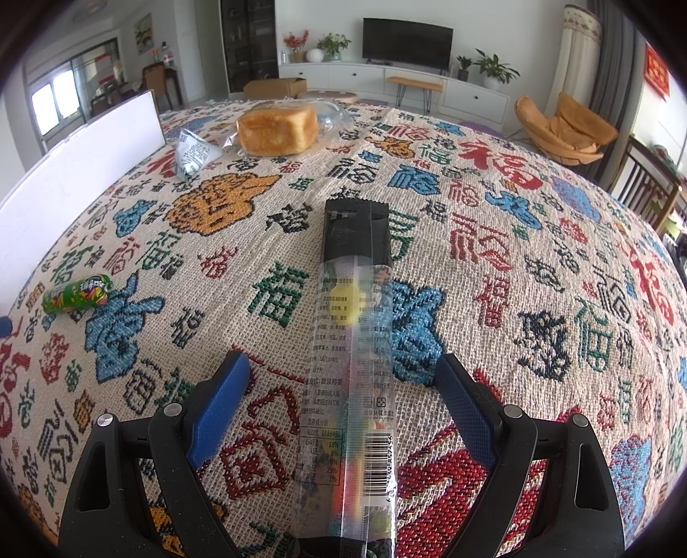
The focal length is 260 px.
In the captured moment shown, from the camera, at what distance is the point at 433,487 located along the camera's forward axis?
0.264 ft

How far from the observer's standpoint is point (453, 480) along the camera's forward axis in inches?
3.21

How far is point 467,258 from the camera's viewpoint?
0.497 feet

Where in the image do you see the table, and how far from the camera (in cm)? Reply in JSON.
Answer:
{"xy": [214, 315], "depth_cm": 13.1}

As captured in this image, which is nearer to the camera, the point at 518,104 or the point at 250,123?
the point at 250,123

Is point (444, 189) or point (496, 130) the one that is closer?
point (444, 189)

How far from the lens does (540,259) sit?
0.16 m

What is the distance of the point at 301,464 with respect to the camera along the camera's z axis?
8.5cm

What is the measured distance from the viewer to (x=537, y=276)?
150 mm

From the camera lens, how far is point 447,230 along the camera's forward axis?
6.87 inches

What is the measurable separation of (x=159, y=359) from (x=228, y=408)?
0.06 metres

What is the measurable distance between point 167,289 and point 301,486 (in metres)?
0.13

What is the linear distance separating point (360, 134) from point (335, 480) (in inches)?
12.70

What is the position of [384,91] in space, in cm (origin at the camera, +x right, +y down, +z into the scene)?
(41.8, -183.3, 201.2)

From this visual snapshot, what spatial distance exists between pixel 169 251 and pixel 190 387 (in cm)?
10.7

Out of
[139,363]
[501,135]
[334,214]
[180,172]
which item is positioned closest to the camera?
[139,363]

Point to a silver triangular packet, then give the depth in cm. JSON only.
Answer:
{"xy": [193, 152], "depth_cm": 21.8}

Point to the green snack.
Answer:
[77, 294]

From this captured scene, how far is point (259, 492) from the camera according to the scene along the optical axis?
0.258 ft

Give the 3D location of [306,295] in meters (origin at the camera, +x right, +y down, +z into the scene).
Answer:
(-0.018, 0.006, 0.140)
